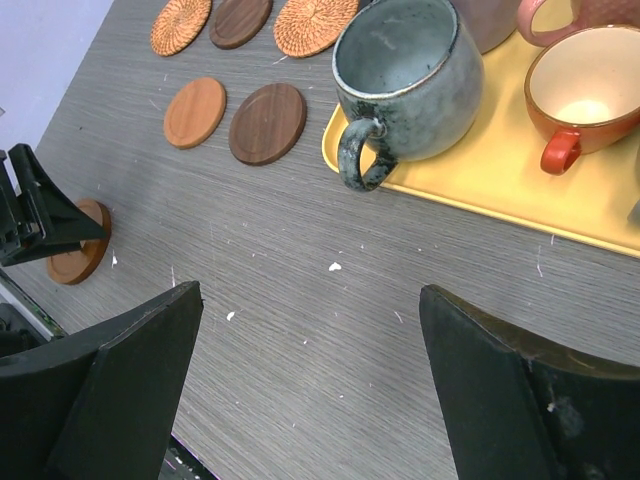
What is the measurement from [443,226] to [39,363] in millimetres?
258

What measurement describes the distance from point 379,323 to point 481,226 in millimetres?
98

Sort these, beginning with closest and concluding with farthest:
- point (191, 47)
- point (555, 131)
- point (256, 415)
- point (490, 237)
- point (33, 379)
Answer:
point (33, 379), point (555, 131), point (490, 237), point (256, 415), point (191, 47)

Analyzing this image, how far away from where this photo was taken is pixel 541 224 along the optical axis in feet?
0.821

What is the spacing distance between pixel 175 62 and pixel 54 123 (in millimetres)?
265

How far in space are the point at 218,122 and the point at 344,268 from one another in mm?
232

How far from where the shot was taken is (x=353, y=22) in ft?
0.843

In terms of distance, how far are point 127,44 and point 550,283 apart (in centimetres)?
63.5

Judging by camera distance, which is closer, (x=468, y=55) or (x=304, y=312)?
(x=468, y=55)

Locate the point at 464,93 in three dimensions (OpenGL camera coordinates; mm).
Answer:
(92, 92, -238)

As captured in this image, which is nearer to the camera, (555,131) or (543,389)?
(543,389)

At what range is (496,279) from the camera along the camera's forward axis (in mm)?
256

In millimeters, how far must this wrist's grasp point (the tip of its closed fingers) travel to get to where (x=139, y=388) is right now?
69

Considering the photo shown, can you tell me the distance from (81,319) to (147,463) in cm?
41.0

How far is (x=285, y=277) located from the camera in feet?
1.093

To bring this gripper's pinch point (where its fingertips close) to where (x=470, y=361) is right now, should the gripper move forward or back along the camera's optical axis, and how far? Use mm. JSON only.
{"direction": "back", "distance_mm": 49}

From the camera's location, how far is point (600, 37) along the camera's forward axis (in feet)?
0.716

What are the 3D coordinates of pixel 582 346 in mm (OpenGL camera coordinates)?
(155, -59, -224)

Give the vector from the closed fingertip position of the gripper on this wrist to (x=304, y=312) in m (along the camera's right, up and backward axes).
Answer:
(-0.006, -0.037, -0.166)

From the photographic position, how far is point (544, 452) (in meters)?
0.069

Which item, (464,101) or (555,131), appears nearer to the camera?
(555,131)

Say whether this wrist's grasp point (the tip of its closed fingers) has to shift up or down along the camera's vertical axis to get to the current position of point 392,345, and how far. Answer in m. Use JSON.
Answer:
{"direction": "down", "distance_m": 0.053}

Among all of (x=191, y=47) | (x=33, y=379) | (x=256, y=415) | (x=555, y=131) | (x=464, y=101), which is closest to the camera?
(x=33, y=379)

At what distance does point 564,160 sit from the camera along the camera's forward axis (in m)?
0.210

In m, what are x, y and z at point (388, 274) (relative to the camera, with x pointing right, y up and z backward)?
(0.055, -0.022, -0.292)

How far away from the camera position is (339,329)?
297 mm

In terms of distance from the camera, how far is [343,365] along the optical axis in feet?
0.944
